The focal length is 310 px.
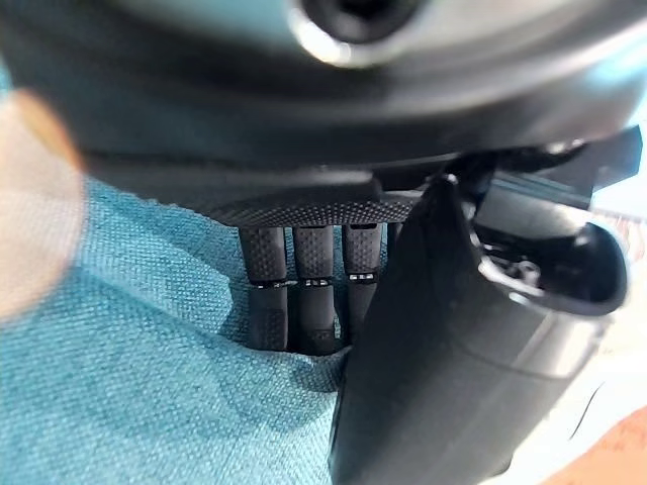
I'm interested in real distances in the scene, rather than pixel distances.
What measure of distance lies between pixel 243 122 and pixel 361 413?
8.0cm

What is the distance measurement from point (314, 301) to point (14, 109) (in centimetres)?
11.0

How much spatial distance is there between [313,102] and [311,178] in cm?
1.9

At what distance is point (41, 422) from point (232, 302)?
2.73 inches

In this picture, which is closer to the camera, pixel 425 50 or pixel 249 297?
pixel 425 50

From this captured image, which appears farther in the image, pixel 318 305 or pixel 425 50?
pixel 318 305

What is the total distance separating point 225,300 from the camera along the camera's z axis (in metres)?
0.104

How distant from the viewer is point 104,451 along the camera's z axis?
94mm

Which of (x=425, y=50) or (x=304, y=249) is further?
(x=304, y=249)

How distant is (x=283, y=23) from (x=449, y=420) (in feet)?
0.274

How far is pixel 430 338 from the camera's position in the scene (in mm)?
67

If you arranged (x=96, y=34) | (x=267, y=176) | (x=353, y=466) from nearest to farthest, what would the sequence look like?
(x=96, y=34) → (x=267, y=176) → (x=353, y=466)

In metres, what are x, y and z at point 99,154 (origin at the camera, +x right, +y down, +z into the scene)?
(-0.048, -0.020, 0.061)

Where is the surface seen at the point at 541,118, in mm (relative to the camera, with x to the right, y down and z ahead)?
(35, -23, 53)

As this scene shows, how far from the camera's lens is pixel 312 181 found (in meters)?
0.069

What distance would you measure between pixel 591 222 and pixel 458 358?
0.039 m

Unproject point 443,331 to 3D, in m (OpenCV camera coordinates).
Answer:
(0.022, 0.016, 0.064)

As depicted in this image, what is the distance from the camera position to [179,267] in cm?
10.1

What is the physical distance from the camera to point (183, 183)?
6.9 cm

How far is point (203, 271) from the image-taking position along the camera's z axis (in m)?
0.104

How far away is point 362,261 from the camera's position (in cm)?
11.1

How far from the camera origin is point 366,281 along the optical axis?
0.366ft

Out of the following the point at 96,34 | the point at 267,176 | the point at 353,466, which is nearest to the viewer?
the point at 96,34
